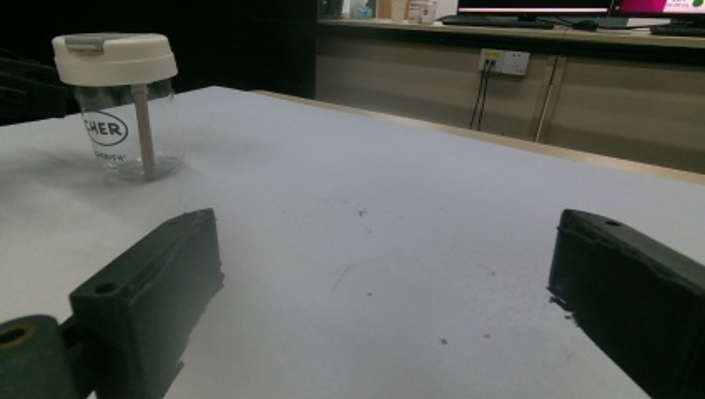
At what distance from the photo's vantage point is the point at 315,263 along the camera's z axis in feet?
0.73

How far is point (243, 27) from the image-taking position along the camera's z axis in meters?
1.14

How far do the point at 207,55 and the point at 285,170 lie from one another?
873mm

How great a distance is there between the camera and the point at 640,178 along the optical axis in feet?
1.15

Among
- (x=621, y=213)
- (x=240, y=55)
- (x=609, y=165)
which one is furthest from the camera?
(x=240, y=55)

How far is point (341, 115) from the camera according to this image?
511 mm

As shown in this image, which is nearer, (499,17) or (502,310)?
(502,310)

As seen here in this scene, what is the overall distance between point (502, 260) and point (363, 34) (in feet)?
4.98

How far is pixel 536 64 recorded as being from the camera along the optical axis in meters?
1.33

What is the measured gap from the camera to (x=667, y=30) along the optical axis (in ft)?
3.83

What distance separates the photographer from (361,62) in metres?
1.60

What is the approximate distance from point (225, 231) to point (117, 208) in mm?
96

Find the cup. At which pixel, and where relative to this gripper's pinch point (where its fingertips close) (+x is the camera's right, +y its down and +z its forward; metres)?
[125,108], offset (-0.185, -0.077, 0.166)

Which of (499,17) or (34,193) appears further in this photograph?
(499,17)

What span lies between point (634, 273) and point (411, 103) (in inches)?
62.18

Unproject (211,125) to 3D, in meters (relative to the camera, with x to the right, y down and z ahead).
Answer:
(-0.180, -0.094, 0.463)

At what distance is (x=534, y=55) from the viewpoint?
131.9cm

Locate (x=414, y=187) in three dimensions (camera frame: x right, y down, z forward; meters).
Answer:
(0.056, -0.011, 0.320)
